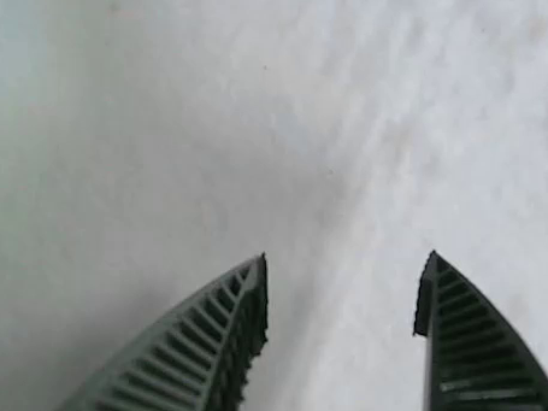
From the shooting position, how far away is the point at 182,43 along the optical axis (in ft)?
0.54

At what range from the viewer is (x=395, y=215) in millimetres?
153

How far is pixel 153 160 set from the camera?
16.7 cm

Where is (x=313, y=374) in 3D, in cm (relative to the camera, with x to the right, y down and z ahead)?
(1.1, 4.8, 15.8)

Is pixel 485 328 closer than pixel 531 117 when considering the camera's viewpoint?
Yes

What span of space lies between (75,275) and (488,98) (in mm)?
133

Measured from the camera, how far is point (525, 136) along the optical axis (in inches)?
5.74

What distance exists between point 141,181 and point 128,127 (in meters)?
0.02

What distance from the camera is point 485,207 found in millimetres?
148

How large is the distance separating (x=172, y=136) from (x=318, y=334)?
0.07 meters

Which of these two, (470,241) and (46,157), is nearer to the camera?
(470,241)

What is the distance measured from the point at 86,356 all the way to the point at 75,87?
3.25 inches

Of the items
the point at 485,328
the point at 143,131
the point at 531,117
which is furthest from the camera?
the point at 143,131

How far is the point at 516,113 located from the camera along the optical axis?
146 mm

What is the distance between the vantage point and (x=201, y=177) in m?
0.16

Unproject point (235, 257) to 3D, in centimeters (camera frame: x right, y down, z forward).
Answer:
(-1.1, 1.5, 16.2)

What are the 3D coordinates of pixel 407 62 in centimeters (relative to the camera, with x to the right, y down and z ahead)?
(3.8, -4.1, 15.1)

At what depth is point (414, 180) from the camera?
15.2cm

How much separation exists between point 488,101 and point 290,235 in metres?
0.07

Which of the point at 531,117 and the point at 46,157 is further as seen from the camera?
the point at 46,157

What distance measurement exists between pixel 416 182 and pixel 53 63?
4.63 inches

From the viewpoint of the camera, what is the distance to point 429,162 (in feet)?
0.49

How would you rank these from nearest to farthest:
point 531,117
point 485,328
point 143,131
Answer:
point 485,328 → point 531,117 → point 143,131
